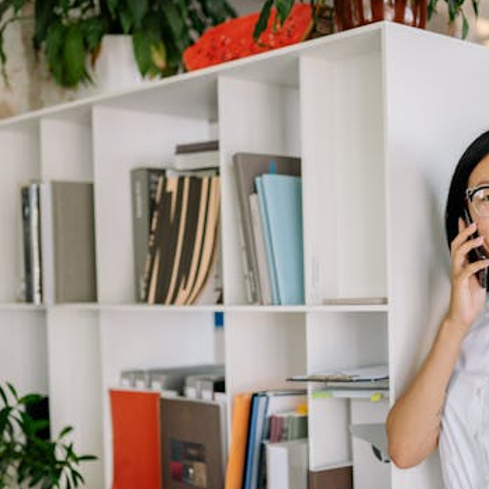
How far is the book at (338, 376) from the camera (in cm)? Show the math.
Edges: (287, 378), (389, 376)
Real span ≈ 23.6 cm
Span in pixels = √((389 - 287)² + (378 - 376)²) = 102 px
Focal length ≈ 980 px
Depth = focal length × real span / span in pixels = 980 × 23.6 / 102 = 226.7 cm
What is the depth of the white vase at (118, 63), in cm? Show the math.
Edges: (118, 34), (118, 91)
Real span ≈ 19.9 cm
Span in pixels = 91 - 34 = 57 px
Depth = focal length × real span / span in pixels = 980 × 19.9 / 57 = 342.1 cm
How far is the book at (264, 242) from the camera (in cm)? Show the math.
Edges: (257, 193), (269, 304)
Real span ≈ 27.8 cm
Span in pixels = √((269 - 257)² + (304 - 193)²) = 112 px
Depth = focal length × real span / span in pixels = 980 × 27.8 / 112 = 243.2 cm
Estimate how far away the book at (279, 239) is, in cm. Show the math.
Edges: (278, 174), (283, 305)
Real span ≈ 32.1 cm
Span in pixels = √((283 - 278)² + (305 - 174)²) = 131 px
Depth = focal length × real span / span in pixels = 980 × 32.1 / 131 = 240.1 cm
